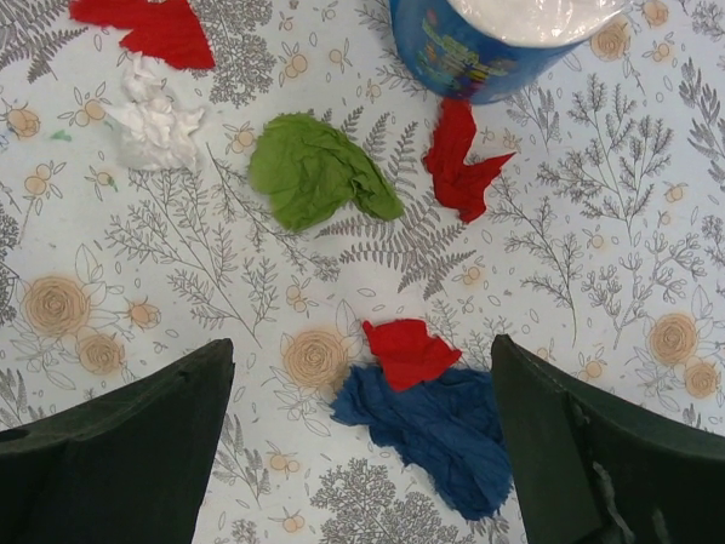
After mirroring the image horizontally, which of the two has the larger x coordinate, the red scrap near [167, 32] or the dark blue scrap near [440, 423]?
the red scrap

Moving the red scrap near [167, 32] the least distance sideways to touch a side border, which border, left or right, would it touch?
left

If the dark blue scrap near [440, 423] were reflected across the gripper in the camera view, which side of the gripper would it end up on, left or right?
left

Reading the picture downward from its upper edge, which comes last, the dark blue scrap near [440, 423] or the red scrap near [167, 32]?
the dark blue scrap

Counting pixel rows from the top of the image, which of the dark blue scrap near [440, 423] or the red scrap near [167, 32] has the lower row index?
the red scrap

